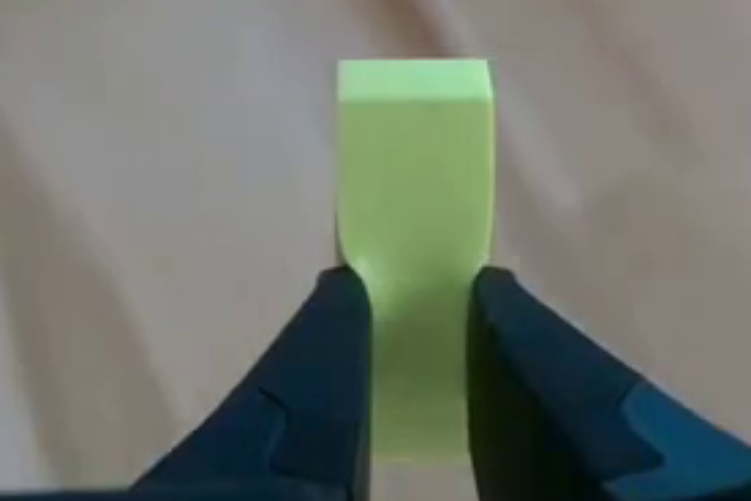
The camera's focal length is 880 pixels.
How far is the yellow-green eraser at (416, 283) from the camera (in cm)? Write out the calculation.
Physical span ≈ 4.5 cm
Edge pixels: (416, 61), (416, 456)
Span in pixels = 456 - 61 = 395 px
Distance from the camera = focal length * physical span / span in pixels = 880 * 4.5 / 395 = 10.0 cm
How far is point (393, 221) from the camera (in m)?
0.10
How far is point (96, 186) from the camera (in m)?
0.20
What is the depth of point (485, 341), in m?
0.09
